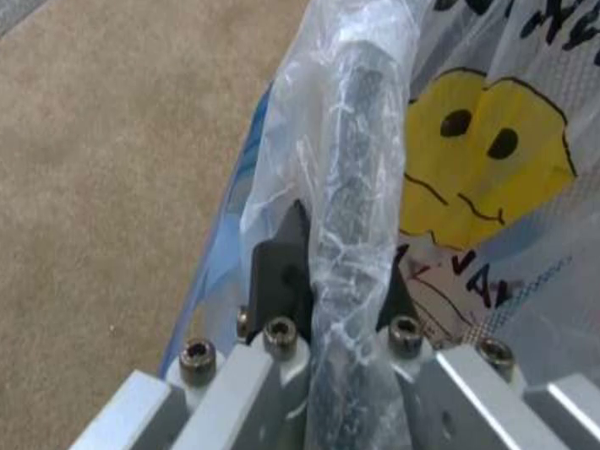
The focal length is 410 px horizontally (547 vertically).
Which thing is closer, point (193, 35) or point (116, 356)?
point (116, 356)

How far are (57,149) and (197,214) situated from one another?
0.192 metres

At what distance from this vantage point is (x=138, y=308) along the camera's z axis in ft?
1.432

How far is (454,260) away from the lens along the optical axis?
0.764ft

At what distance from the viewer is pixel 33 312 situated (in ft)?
1.338

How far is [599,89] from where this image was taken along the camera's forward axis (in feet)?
0.539

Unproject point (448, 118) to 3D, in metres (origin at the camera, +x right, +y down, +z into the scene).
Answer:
(0.063, -0.034, 0.181)

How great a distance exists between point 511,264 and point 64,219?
1.499ft

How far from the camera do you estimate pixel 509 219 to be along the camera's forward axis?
20.7 cm

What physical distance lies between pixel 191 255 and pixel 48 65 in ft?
1.078

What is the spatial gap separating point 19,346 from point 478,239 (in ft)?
1.359

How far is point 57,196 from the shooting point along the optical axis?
0.481 metres

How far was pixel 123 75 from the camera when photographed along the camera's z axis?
1.995 ft

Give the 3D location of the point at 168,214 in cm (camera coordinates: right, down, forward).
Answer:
(-16.2, -1.0, 50.4)

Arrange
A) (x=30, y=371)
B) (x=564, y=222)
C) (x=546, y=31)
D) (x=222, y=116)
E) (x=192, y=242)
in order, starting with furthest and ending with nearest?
1. (x=222, y=116)
2. (x=192, y=242)
3. (x=30, y=371)
4. (x=564, y=222)
5. (x=546, y=31)

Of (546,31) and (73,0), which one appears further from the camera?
(73,0)

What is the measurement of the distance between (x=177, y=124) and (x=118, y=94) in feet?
0.312

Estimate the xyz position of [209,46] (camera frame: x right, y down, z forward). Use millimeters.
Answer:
(-152, -224, 689)

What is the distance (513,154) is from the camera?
0.619 ft

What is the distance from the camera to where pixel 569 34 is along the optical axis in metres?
0.155

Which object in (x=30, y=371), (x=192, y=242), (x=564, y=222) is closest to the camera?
(x=564, y=222)

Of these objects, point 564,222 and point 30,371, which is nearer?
point 564,222

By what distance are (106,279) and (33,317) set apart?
0.248 feet
